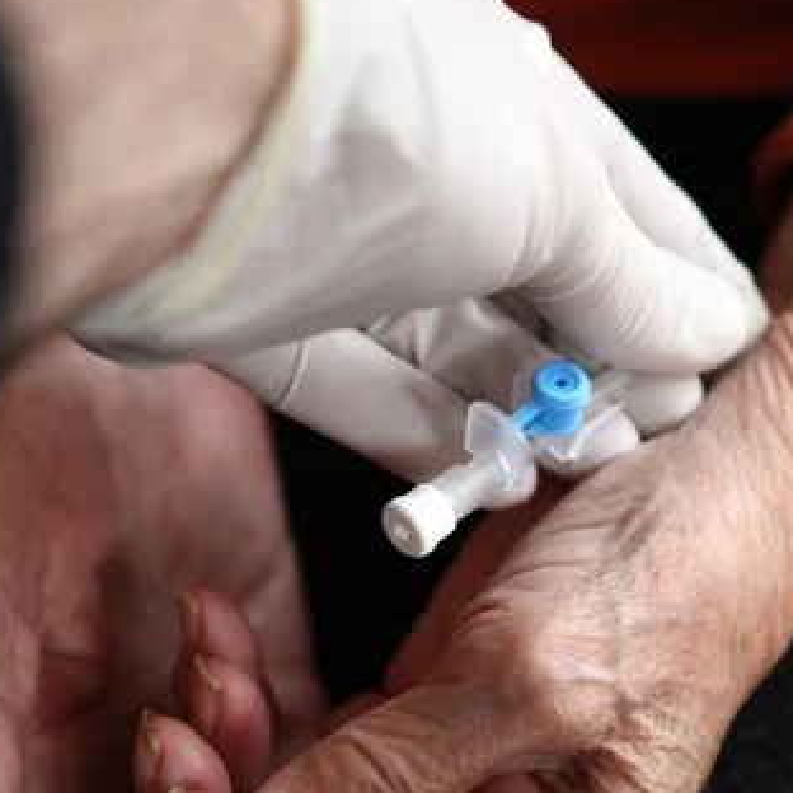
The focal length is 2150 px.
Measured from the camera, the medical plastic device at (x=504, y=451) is 35.7 cm away.
